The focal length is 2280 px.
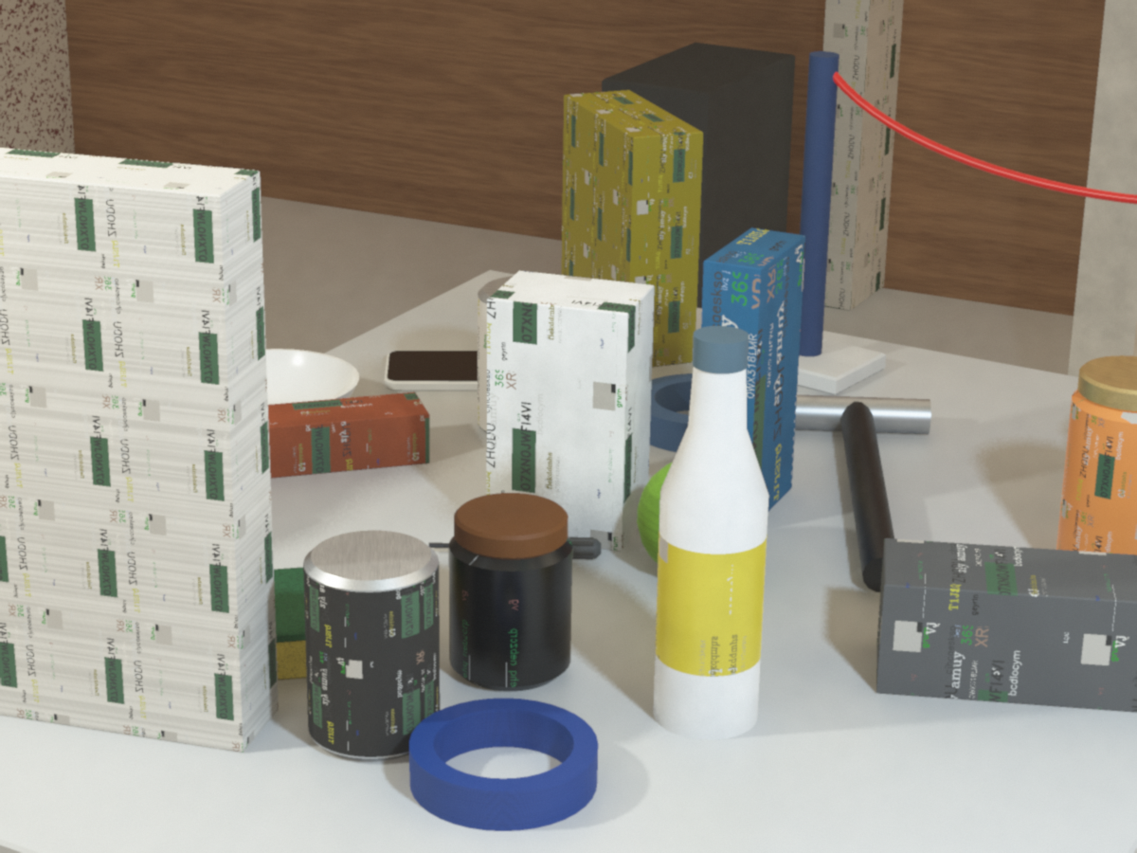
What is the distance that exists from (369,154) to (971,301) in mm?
1355

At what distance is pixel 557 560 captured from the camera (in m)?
1.31

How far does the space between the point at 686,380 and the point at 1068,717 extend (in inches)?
20.85

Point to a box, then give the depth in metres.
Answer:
(635, 207), 1.803 metres

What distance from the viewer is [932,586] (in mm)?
1313

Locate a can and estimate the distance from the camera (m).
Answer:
(370, 642), 1.225 m

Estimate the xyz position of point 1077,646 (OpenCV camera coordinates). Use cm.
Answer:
(29.3, 12.7, 131.2)

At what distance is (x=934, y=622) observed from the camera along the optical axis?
1318mm

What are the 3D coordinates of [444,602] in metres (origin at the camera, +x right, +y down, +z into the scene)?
(-0.078, 0.111, 1.445)

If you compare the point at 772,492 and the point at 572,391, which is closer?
the point at 572,391

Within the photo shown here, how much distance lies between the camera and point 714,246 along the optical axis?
4.14m

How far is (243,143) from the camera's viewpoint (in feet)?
16.64

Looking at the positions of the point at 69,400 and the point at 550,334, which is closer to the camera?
the point at 69,400

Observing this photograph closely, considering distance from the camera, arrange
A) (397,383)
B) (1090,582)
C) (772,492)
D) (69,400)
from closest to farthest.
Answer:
(69,400)
(1090,582)
(772,492)
(397,383)

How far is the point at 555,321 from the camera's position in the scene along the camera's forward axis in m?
1.48

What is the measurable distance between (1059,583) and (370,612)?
40.3cm

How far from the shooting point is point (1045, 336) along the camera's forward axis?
14.035ft

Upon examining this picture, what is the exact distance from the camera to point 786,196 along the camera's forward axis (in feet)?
14.44

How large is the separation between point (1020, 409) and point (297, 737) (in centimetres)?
73.7
